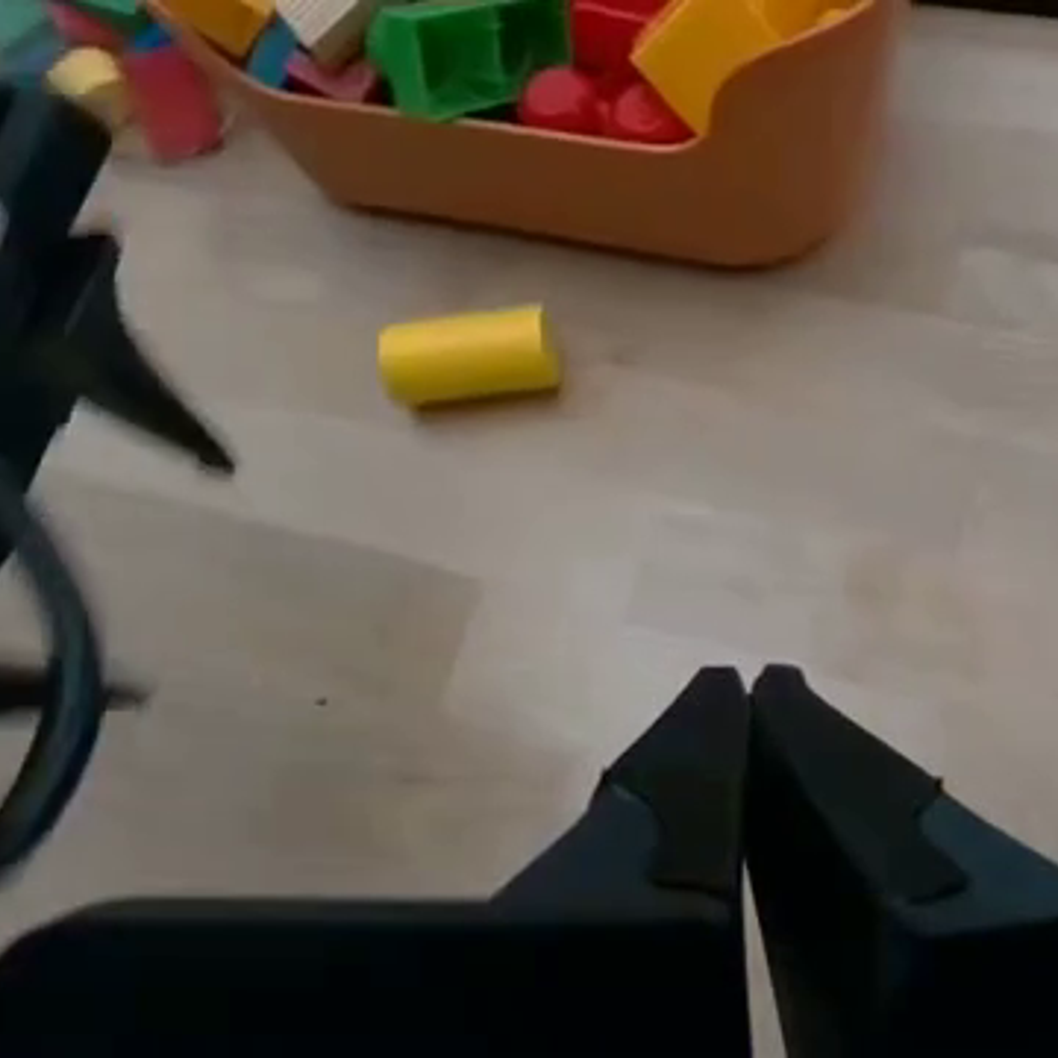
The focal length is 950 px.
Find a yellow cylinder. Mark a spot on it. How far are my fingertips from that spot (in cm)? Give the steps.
Where the fingertips would meet: pixel (751, 696), depth ≈ 10.9 cm
Yellow cylinder: pixel (471, 360), depth ≈ 34.6 cm
Forward = object depth - fingertip depth = 34.6 - 10.9 = 23.7 cm
Right of the fingertips ≈ -7.9 cm
Down from the fingertips ≈ -8.2 cm
Distance = sqrt(forward^2 + right^2 + down^2) = sqrt(23.7^2 + (-7.9)^2 + (-8.2)^2) = 26.3 cm
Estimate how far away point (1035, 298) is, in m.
0.35
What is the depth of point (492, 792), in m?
0.31
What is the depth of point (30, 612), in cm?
35.3
